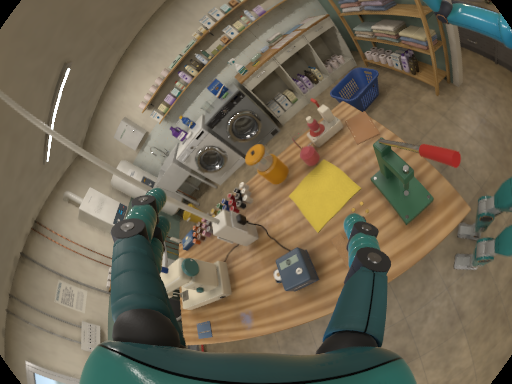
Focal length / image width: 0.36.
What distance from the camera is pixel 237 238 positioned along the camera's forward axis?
74.2 centimetres

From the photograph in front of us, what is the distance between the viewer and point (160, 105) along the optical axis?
2.12 m

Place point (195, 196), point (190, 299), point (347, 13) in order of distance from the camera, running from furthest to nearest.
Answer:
point (195, 196) > point (347, 13) > point (190, 299)

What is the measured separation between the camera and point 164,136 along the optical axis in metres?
2.65

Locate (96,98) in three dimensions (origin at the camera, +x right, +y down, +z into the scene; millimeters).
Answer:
(-2367, -1388, 1717)

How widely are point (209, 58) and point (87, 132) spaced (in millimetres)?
2424

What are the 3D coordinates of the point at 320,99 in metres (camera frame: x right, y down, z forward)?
(0.872, -1.250, 2.148)

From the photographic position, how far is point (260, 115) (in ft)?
7.17

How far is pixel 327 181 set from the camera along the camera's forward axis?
0.66 m

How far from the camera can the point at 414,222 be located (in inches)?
15.16

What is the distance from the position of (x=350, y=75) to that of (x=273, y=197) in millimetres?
1849

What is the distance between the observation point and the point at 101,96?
71.73 inches

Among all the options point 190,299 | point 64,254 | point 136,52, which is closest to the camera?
point 190,299

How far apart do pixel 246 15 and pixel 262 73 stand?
92.3 cm

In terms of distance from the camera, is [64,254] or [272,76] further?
[272,76]

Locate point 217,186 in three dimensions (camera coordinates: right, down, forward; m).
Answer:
(-0.630, -0.090, 2.946)

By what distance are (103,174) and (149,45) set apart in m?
2.31

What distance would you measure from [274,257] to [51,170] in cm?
285.7

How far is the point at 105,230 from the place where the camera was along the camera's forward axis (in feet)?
6.50

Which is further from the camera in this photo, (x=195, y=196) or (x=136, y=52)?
(x=195, y=196)

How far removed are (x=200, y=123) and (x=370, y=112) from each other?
2.09 meters

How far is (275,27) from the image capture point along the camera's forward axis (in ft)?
6.02

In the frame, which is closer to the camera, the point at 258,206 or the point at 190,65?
the point at 258,206
